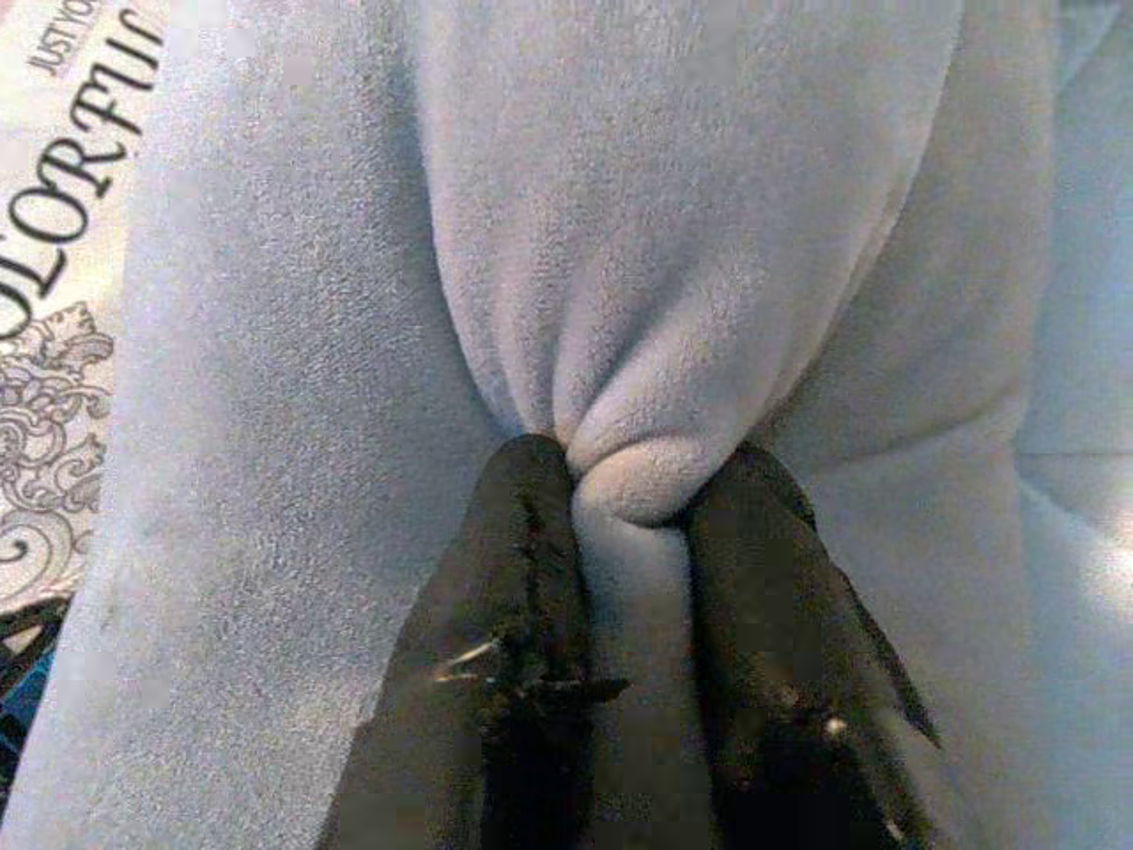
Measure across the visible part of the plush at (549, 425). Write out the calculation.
Actual size ≈ 14.0 cm
Edge pixels: (112, 425), (1017, 425)
Size in pixels = 1017 - 112 = 905 px
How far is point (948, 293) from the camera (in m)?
0.10
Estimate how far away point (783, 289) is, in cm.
7.5
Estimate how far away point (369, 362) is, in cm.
9.6
